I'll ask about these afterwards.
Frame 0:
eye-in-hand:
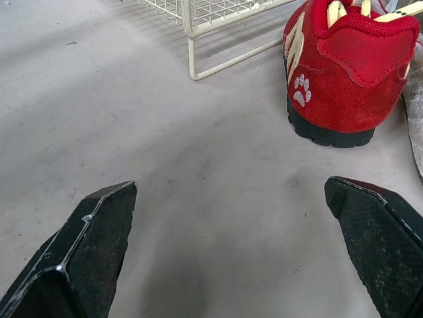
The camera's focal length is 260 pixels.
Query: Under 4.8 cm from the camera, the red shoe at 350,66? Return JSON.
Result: {"answer": false}
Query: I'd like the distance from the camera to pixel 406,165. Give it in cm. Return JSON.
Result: {"answer_cm": 13.8}
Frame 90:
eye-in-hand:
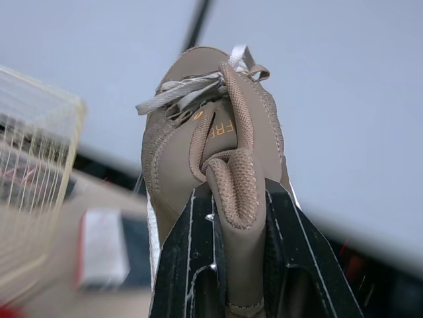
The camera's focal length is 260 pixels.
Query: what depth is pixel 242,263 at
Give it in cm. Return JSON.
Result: {"answer_cm": 6.8}
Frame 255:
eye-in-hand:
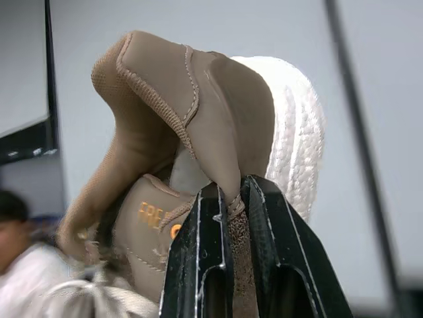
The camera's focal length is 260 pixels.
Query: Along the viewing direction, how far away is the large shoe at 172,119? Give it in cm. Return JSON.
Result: {"answer_cm": 10.0}
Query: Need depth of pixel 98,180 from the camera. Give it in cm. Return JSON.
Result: {"answer_cm": 13.4}
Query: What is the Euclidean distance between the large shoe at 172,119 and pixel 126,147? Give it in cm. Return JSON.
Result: {"answer_cm": 3.7}
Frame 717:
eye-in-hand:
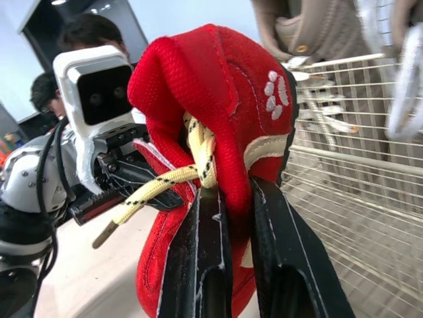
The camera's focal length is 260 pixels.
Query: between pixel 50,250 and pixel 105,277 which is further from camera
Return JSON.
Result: {"answer": "pixel 105,277"}
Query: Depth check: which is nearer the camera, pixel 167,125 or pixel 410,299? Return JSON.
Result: {"answer": "pixel 167,125"}
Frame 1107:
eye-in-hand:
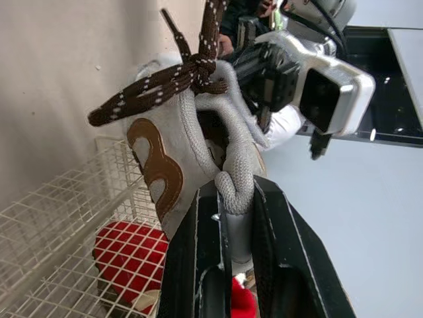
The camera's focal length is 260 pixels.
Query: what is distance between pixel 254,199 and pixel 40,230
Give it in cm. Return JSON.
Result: {"answer_cm": 23.4}
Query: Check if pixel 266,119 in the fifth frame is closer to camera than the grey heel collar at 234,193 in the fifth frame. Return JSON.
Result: {"answer": false}
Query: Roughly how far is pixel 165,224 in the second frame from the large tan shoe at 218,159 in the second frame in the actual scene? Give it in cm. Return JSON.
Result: {"answer_cm": 4.4}
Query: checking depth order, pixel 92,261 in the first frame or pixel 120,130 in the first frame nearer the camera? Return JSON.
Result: {"answer": "pixel 92,261 in the first frame"}
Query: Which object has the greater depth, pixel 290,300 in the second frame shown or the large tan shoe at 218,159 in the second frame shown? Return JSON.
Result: {"answer": "large tan shoe at 218,159 in the second frame shown"}
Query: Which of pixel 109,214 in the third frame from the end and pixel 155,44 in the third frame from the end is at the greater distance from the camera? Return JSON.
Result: {"answer": "pixel 109,214 in the third frame from the end"}
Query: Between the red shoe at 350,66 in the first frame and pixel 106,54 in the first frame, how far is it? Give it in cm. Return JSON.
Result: {"answer_cm": 19.4}
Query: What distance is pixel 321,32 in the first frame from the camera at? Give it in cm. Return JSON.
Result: {"answer_cm": 12.6}
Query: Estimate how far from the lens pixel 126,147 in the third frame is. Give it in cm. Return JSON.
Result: {"answer_cm": 12.5}
